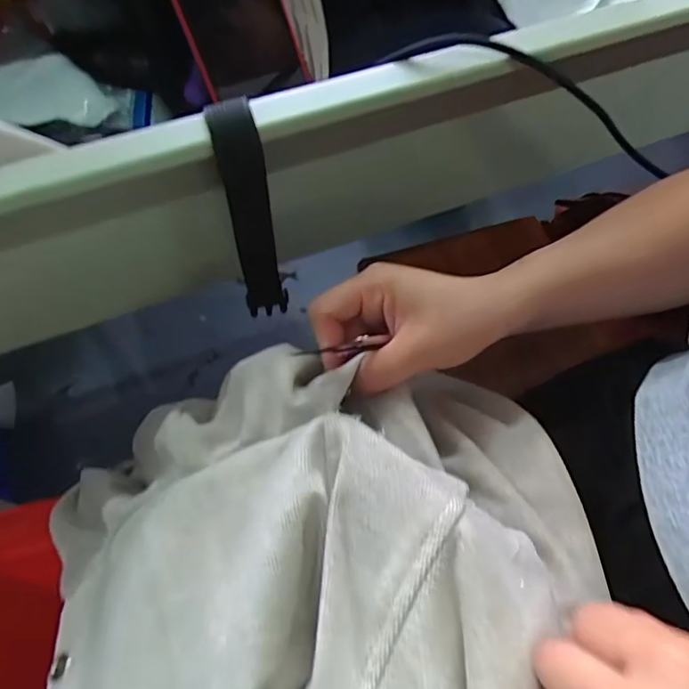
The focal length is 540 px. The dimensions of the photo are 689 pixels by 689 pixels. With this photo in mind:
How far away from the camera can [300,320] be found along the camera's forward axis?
1.085 meters

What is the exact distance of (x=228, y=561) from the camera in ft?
0.842

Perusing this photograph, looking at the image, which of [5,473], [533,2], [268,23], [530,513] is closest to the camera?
[530,513]

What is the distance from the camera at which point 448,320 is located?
295mm

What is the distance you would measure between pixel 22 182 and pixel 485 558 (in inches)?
11.42

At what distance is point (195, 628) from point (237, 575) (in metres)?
0.031

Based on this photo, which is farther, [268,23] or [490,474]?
[268,23]

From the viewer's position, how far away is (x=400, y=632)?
226 mm

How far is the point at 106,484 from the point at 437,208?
333 mm

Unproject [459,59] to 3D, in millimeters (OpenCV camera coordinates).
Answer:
(68, -168, 315)

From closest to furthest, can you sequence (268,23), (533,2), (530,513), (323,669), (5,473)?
1. (323,669)
2. (530,513)
3. (533,2)
4. (268,23)
5. (5,473)

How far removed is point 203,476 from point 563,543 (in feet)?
0.647

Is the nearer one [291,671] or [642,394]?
[291,671]

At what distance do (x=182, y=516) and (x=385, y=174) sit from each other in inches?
10.84

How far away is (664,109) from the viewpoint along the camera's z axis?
45.5 centimetres

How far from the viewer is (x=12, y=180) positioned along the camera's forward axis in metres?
0.274

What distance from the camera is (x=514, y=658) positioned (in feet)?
0.729

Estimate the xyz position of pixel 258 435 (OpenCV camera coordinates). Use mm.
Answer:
(-46, 49, 286)

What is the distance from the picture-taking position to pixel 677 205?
13.62 inches

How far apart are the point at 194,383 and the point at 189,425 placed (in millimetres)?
745

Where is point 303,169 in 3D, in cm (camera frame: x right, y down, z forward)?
(-2.7, -11.7, 35.8)

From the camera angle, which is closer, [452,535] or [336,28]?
[452,535]

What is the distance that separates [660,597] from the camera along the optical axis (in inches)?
10.80
